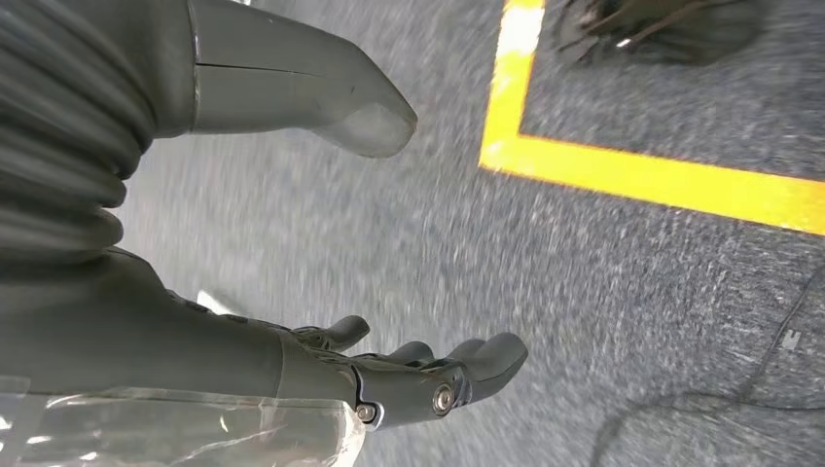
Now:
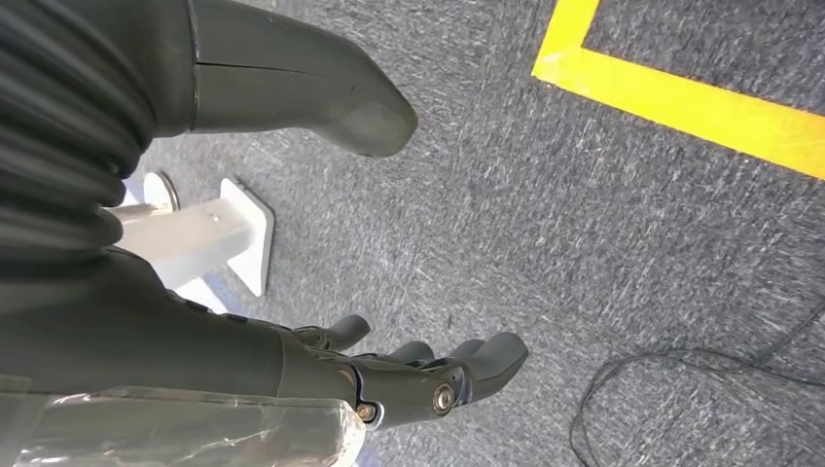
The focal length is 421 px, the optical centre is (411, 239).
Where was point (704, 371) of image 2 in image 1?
[697, 414]
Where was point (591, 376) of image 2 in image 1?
[593, 439]
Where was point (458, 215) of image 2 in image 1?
[435, 298]
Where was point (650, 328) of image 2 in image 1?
[636, 379]
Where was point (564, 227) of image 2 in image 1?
[536, 294]
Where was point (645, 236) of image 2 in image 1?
[610, 292]
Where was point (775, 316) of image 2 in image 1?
[744, 349]
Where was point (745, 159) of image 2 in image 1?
[676, 211]
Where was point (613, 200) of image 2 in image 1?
[574, 263]
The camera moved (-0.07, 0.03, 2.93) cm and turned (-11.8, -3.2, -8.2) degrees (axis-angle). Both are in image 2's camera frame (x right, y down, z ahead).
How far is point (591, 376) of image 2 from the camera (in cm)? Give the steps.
In image 1: (593, 439)
Lens distortion: small
With the camera's turn undone = (593, 439) rotated by (11.8, 3.2, 8.2) degrees = (583, 368)
Disparity in x = 583 − 591 = -8 px, too small to triangulate
Depth ≈ 65.1 cm
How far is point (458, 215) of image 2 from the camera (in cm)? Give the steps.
In image 1: (435, 298)
Lens distortion: small
With the camera's turn undone = (435, 298) rotated by (11.8, 3.2, 8.2) degrees = (456, 216)
Disparity in x = 456 − 458 = -2 px, too small to triangulate
Depth ≈ 75.4 cm
